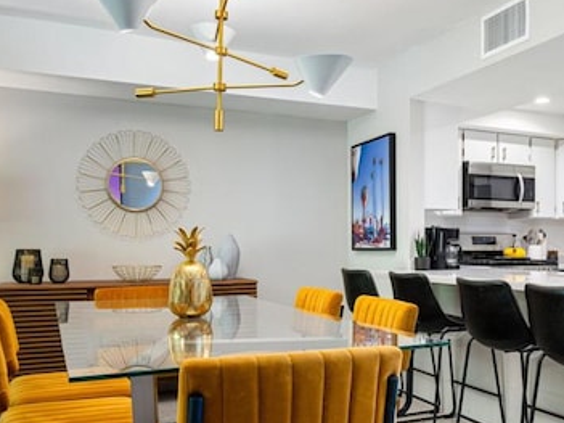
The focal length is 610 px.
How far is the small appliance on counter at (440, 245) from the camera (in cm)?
453.9
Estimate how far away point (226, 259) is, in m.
4.67
